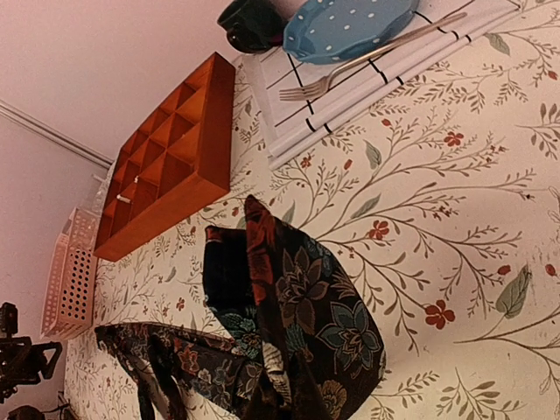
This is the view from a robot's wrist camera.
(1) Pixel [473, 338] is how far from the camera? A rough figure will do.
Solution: 14 centimeters
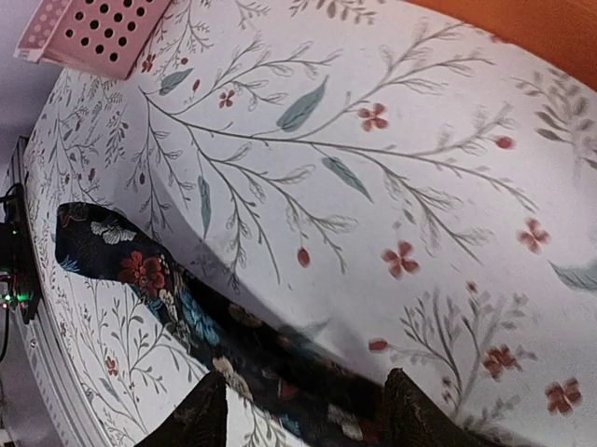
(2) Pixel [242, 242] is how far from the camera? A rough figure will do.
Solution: 15 centimeters
